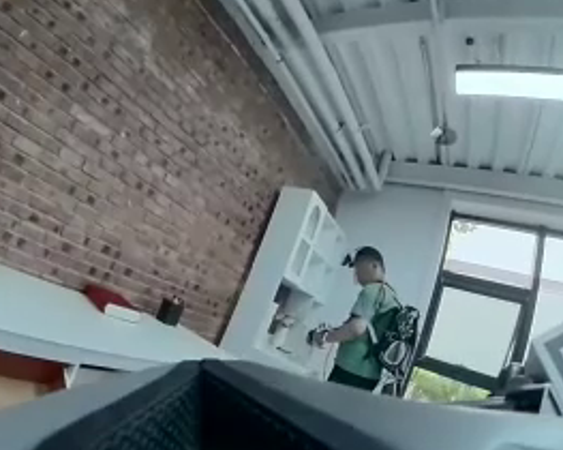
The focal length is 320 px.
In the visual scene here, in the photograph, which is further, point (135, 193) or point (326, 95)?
point (326, 95)

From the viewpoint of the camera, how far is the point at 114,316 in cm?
114.9

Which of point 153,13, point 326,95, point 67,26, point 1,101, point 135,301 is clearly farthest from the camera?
point 326,95

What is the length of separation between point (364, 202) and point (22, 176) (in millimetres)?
3171

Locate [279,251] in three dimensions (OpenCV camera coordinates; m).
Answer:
(-0.011, 0.185, 2.256)

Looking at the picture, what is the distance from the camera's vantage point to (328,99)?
2401 mm

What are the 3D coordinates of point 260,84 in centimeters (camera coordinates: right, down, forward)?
(-11.9, -96.5, 211.3)

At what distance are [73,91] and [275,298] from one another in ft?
6.309

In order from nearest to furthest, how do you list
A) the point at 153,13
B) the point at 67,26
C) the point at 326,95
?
the point at 67,26 → the point at 153,13 → the point at 326,95

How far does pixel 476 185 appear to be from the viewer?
304.1 cm

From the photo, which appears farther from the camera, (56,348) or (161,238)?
(161,238)

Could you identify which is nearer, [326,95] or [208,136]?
[208,136]

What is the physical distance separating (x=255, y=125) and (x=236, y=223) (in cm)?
69.0

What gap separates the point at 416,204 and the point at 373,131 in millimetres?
859

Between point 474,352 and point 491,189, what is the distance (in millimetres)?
1515

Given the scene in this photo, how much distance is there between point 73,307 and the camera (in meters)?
1.001

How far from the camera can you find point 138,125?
136.7 centimetres

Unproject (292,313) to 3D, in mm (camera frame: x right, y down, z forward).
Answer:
(101, 725, 2650)

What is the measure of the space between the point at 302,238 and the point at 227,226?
1.849 feet

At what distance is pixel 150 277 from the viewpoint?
63.60 inches

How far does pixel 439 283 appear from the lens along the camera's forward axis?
324.7 cm

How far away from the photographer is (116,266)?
4.645 ft

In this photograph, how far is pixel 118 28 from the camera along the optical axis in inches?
45.73
